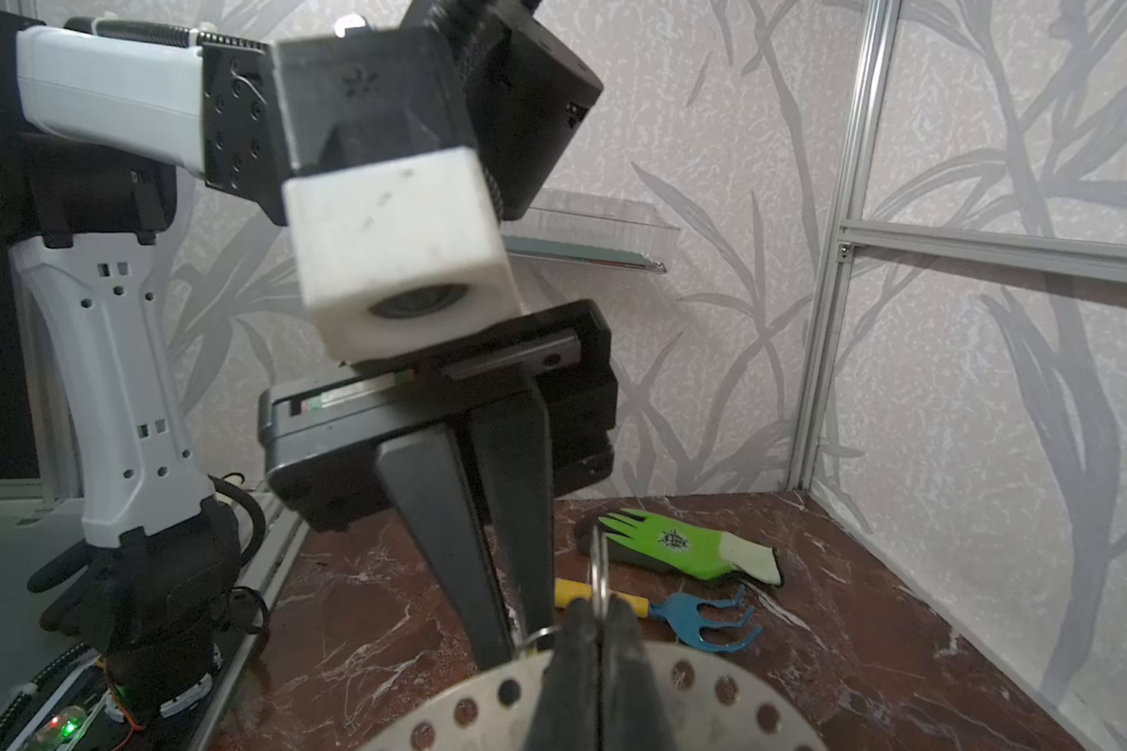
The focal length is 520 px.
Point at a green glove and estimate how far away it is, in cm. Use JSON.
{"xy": [649, 540], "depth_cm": 63.8}
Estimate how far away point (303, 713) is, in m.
0.413
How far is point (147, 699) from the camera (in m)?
0.378
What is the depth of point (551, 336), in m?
0.161
